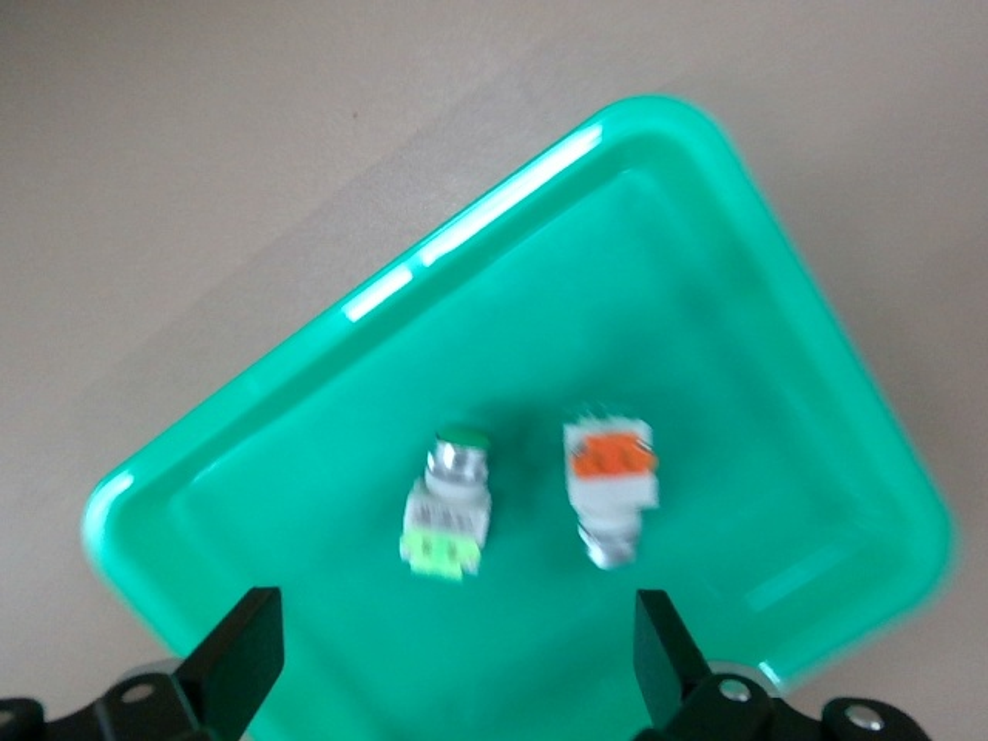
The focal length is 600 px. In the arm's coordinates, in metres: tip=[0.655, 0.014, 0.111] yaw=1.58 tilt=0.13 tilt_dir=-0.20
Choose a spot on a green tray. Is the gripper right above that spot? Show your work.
Green tray: pixel (625, 277)
Where the gripper would land: (481, 470)
Offset right in the picture ~ 0.066 m
Offset up in the picture ~ 0.081 m
Picture right, in the arm's axes = (cos(yaw), sin(yaw)) = (cos(1.58), sin(1.58)) = (-0.009, 1.000)
Picture up, in the arm's axes = (-sin(yaw), cos(yaw)) = (-1.000, -0.009)
Move = offset right * picture right + offset up * picture up = 0.066 * (-0.009, 1.000) + 0.081 * (-1.000, -0.009) = (-0.082, 0.065) m
Goal = tip + move = (0.655, 0.014) + (-0.082, 0.065) = (0.573, 0.079) m
Length of the move = sqrt((-0.082)**2 + 0.065**2) = 0.105 m
Lined up (within 0.02 m)? 0.105 >= 0.02, so no
